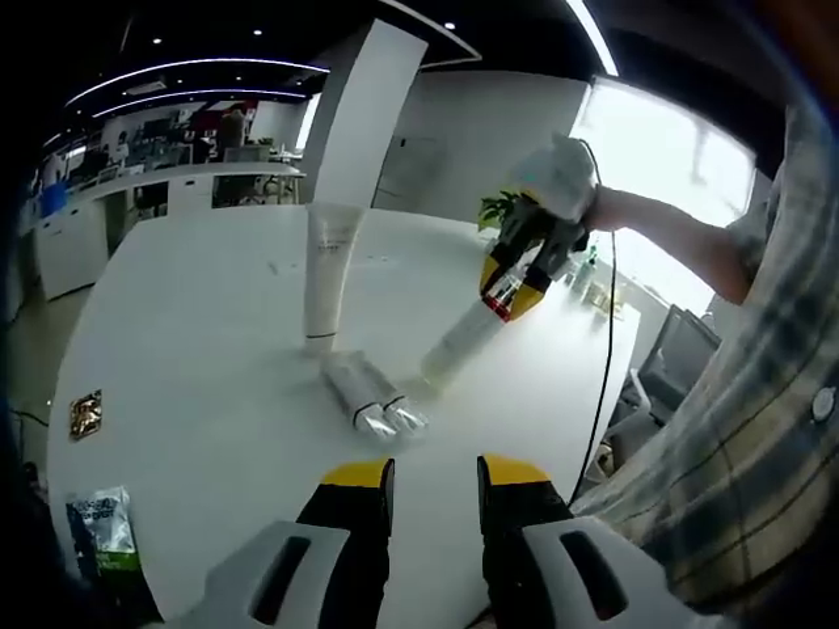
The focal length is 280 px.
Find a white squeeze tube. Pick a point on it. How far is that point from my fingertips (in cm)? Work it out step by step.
Where the fingertips would meet: at (426, 438), depth ≈ 12.4 cm
White squeeze tube: at (350, 383), depth ≈ 27.9 cm
Forward = object depth - fingertip depth = 27.9 - 12.4 = 15.5 cm
Right of the fingertips ≈ -8.2 cm
Down from the fingertips ≈ 0.4 cm
Distance = √(forward² + right² + down²) = √(15.5² + (-8.2)² + 0.4²) = 17.5 cm
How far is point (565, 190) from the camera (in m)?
0.205
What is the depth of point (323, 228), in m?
0.241
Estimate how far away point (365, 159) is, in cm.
227.6
